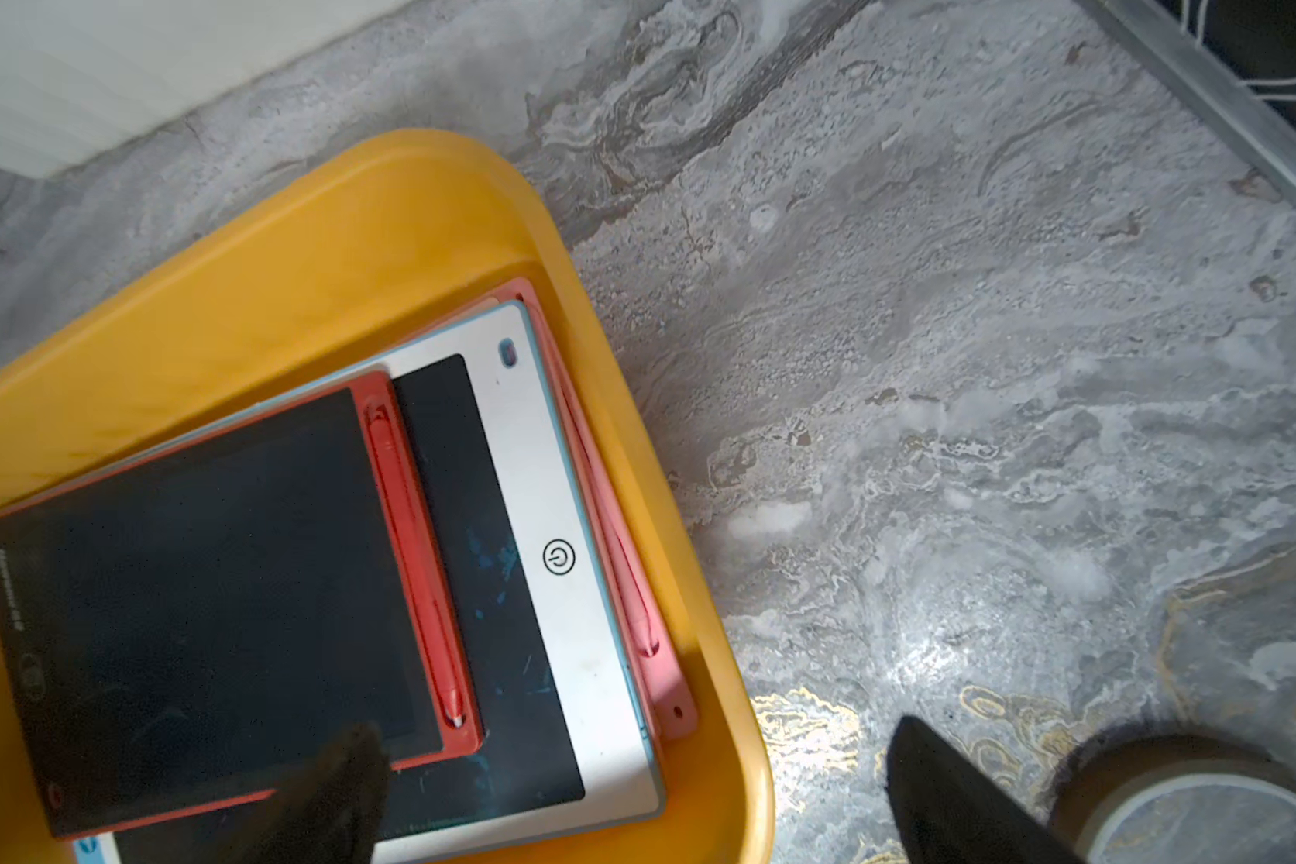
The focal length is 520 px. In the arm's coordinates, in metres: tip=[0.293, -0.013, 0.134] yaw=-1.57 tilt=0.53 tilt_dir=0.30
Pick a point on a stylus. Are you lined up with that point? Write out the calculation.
Stylus: at (381, 431)
Where the gripper would land: (697, 602)
Offset right in the picture ≈ -0.119 m
Offset up in the picture ≈ 0.063 m
Picture right, in the arm's axes = (cos(yaw), sin(yaw)) = (cos(-1.57), sin(-1.57)) = (0.001, -1.000)
Picture up, in the arm's axes = (-sin(yaw), cos(yaw)) = (1.000, 0.001)
Move = offset right × picture right + offset up × picture up = -0.119 × (0.001, -1.000) + 0.063 × (1.000, 0.001) = (0.063, 0.119) m
Goal = tip + move = (0.293, -0.013) + (0.063, 0.119) = (0.356, 0.106) m
Length of the move = √(0.063² + 0.119²) = 0.135 m
Lined up (within 0.02 m)? 0.135 ≥ 0.02, so no
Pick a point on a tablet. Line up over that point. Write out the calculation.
Tablet: at (562, 772)
Where the gripper would land: (697, 602)
Offset right in the picture ≈ -0.047 m
Offset up in the picture ≈ -0.054 m
Picture right, in the arm's axes = (cos(yaw), sin(yaw)) = (cos(-1.57), sin(-1.57)) = (0.001, -1.000)
Picture up, in the arm's axes = (-sin(yaw), cos(yaw)) = (1.000, 0.001)
Move = offset right × picture right + offset up × picture up = -0.047 × (0.001, -1.000) + (-0.054) × (1.000, 0.001) = (-0.054, 0.047) m
Goal = tip + move = (0.293, -0.013) + (-0.054, 0.047) = (0.239, 0.034) m
Length of the move = √((-0.054)² + 0.047²) = 0.072 m
Lined up already (within 0.02 m)? 0.072 ≥ 0.02, so no
